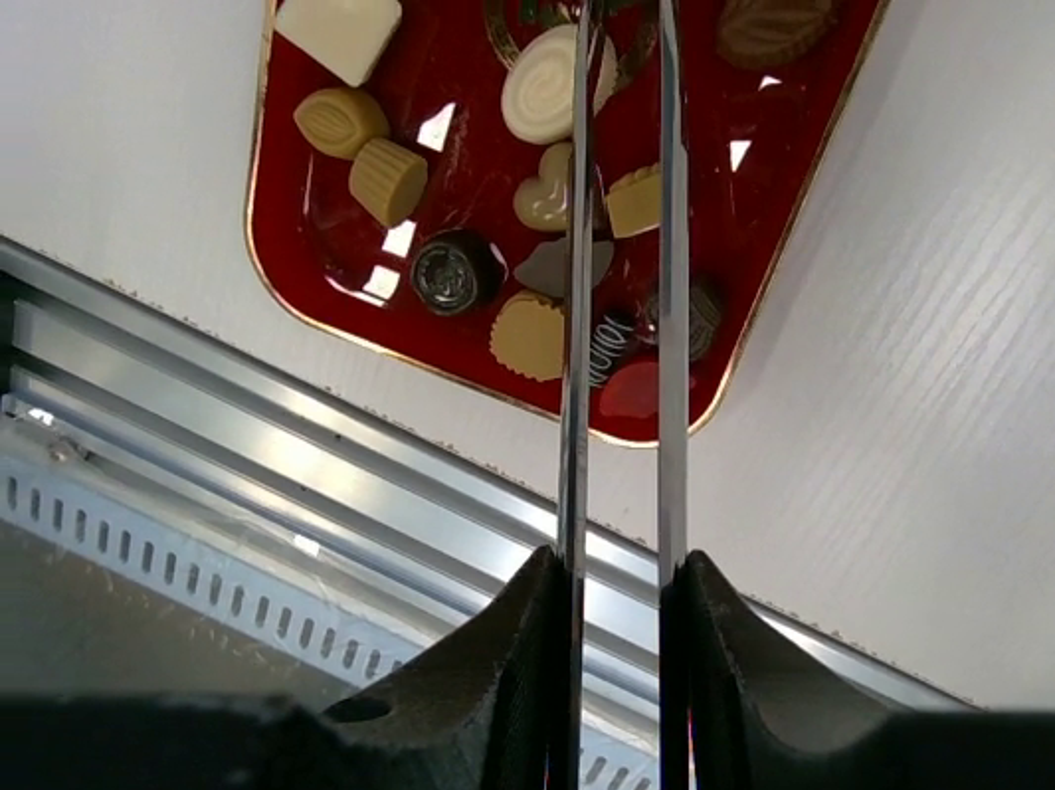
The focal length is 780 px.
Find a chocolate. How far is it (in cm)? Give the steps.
Pixel: (456, 272)
Endpoints: (416, 292), (492, 253)
Size in pixels = sqrt((492 - 416)^2 + (292 - 253)^2) = 85 px
Physical size ≈ 2.8 cm
Distance from the camera = focal length * physical size / size in pixels = 780 * 2.8 / 85 = 25.7 cm
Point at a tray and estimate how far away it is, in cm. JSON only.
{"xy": [331, 266], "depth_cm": 26.9}
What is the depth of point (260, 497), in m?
0.318
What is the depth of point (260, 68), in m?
0.231
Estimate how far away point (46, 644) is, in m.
0.372
